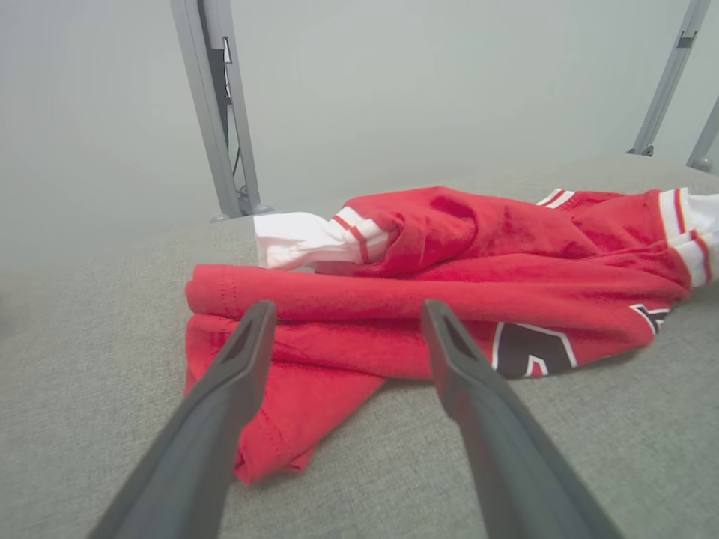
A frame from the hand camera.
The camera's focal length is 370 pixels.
Query: Please verify whether the lens is less than 23 cm from the spot at (231, 307).
Result: Yes.
Query: Verify: the spot at (313, 424) has smaller depth from the camera than the spot at (529, 109).
Result: Yes.
Query: Does the camera see the spot at (204, 228) at a greater distance than the spot at (498, 301)?
Result: Yes.
Query: From the viewpoint of this shot, is the spot at (96, 381) under 30 cm away?
Result: Yes.
